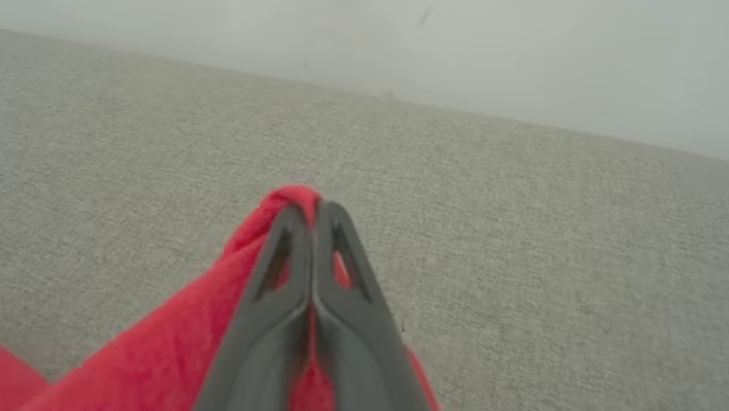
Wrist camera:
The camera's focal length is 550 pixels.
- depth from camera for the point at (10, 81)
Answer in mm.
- The camera is 333 millimeters from the point at (10, 81).
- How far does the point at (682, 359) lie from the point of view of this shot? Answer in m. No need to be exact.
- Somewhere near 0.20 meters.
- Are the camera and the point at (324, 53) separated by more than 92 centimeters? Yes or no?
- No.
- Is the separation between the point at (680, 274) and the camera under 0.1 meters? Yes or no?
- No.
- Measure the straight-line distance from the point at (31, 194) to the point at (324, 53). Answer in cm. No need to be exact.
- Roughly 33 centimeters.
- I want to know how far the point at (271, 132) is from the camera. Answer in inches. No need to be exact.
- The depth is 12 inches.
